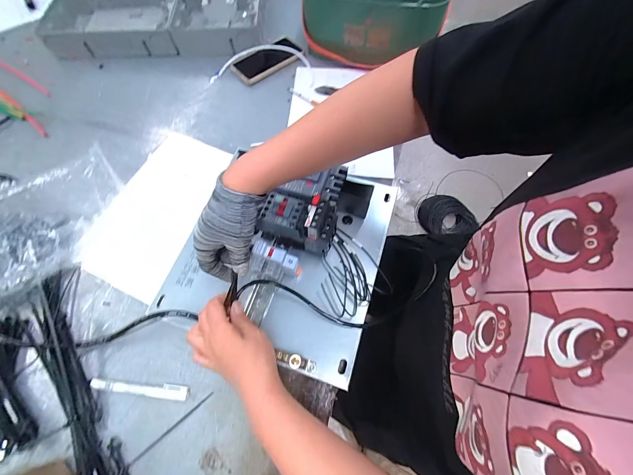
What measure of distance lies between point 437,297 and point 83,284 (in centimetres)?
54.8

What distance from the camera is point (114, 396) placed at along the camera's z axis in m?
0.37

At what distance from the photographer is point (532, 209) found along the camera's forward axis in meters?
0.19

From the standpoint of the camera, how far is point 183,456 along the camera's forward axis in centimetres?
34.6

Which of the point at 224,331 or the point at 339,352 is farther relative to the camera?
the point at 339,352

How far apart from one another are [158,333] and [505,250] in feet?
1.46

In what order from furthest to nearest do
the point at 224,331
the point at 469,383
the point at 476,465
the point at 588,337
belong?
the point at 224,331 > the point at 469,383 > the point at 476,465 > the point at 588,337

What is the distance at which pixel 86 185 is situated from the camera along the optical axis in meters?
0.43

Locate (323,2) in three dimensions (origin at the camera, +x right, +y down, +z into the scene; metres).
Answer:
(0.013, -0.453, 0.534)

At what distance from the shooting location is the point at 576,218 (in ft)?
0.55

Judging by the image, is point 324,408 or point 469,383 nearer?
point 469,383

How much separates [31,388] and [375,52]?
836 millimetres

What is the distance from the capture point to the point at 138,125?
56.0cm

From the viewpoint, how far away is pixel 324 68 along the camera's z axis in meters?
0.62

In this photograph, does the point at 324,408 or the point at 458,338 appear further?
the point at 324,408

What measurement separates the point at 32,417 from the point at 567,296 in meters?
0.59

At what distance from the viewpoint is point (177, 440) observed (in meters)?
0.35

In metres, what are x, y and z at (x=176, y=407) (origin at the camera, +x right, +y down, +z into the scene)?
(-0.186, 0.225, 0.368)

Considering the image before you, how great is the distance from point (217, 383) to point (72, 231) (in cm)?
35.4

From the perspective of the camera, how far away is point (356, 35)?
59.4 cm

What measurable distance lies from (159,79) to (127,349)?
0.58 m

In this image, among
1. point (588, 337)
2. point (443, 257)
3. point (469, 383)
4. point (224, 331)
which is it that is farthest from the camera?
point (443, 257)

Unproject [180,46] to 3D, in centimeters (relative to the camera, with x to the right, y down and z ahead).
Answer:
(-30.7, -43.1, 62.5)
